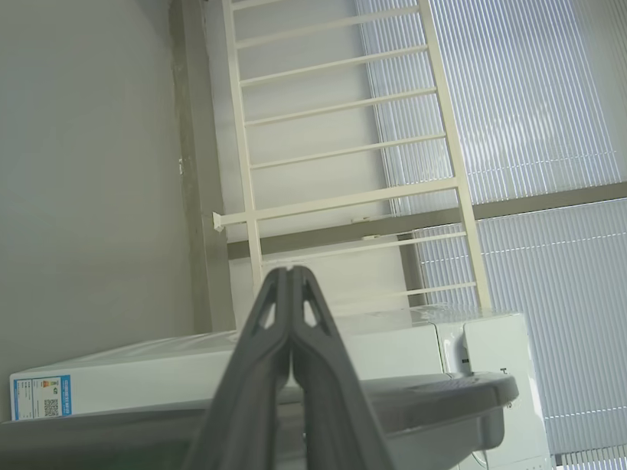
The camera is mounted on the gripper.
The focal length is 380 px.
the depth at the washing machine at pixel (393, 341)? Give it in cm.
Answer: Its depth is about 51 centimeters.
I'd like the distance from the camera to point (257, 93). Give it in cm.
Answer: Point (257, 93) sits about 137 centimeters away.
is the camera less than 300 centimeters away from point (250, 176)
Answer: Yes
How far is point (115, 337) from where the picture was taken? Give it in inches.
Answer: Close to 34 inches.
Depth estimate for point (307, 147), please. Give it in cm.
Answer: I'd estimate 131 centimeters.
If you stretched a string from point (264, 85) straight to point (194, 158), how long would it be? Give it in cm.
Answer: My estimate is 39 centimeters.
